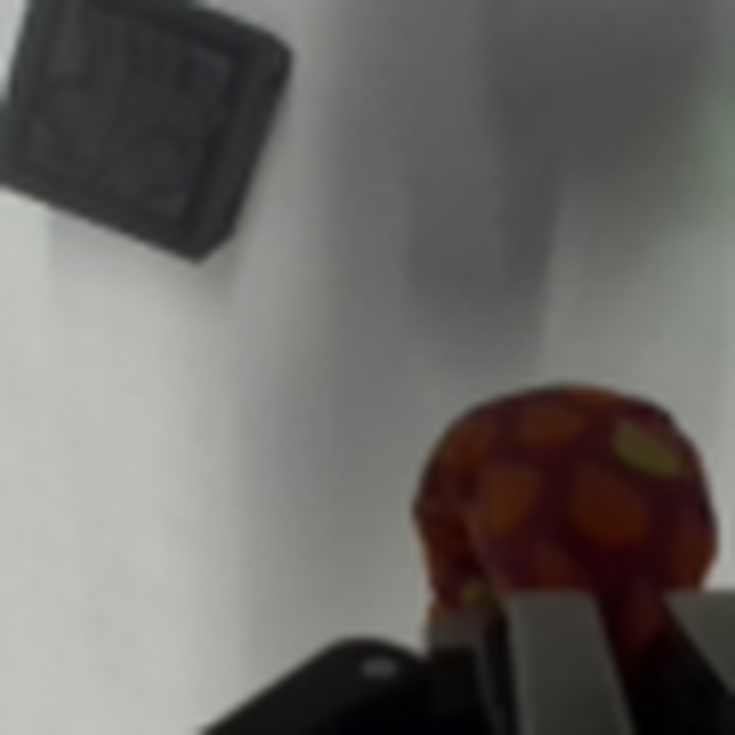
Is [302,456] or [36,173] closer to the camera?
[36,173]

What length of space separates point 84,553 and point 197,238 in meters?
0.13

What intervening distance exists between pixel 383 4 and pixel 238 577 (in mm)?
178

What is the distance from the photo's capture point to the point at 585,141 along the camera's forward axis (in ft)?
0.93

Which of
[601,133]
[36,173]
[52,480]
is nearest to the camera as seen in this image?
[36,173]

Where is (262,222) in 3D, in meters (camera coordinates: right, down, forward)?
(-0.031, -0.042, 0.288)

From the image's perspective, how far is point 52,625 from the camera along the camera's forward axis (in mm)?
316

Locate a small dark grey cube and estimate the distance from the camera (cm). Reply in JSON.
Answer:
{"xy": [141, 100], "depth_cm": 23.2}

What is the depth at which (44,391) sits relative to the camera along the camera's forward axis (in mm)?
299

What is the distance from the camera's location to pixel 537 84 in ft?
0.92

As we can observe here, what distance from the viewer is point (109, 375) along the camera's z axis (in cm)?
29.8

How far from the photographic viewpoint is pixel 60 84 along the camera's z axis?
231mm

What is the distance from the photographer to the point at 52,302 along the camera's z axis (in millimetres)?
293

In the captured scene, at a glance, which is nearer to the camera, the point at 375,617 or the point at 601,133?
the point at 601,133

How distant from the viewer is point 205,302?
0.29 meters

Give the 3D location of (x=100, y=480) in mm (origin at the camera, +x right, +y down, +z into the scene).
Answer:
(-84, 36, 305)

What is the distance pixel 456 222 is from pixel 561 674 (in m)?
0.20

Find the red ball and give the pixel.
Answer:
[561,488]

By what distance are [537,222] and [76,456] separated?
0.516 feet
